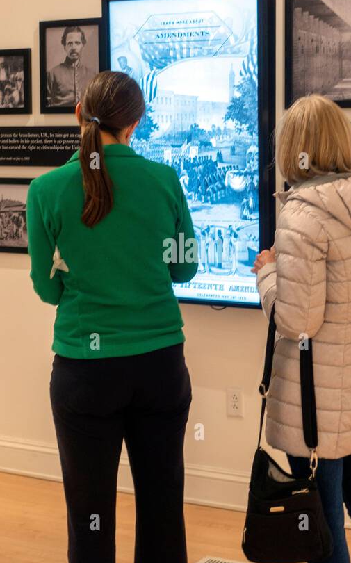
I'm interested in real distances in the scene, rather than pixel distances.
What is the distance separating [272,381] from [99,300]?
52cm

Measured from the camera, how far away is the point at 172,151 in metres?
4.36

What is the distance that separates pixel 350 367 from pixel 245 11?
6.21ft

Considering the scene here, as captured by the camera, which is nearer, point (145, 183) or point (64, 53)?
point (145, 183)

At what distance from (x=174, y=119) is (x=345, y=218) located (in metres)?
1.84

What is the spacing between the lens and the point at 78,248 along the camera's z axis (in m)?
2.67

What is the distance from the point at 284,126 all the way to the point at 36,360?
2498 millimetres

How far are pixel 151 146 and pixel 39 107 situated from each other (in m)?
0.66

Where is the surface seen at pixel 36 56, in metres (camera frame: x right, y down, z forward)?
(-0.62, -1.01, 4.75)

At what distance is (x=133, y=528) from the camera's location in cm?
419

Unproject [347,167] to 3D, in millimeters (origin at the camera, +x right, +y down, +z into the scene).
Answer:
(444, -295, 2716)

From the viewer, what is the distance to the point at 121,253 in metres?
2.68

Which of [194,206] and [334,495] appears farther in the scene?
[194,206]

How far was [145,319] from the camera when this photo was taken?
2.72m

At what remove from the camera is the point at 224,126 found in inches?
165

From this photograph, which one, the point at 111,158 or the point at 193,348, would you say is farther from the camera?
the point at 193,348

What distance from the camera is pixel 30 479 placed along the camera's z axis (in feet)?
16.2

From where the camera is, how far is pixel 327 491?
2746 mm

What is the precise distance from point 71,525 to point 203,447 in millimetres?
1701

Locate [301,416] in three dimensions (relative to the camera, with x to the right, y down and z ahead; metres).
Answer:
(0.32, 0.35, 2.70)

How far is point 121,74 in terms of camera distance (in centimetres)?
276
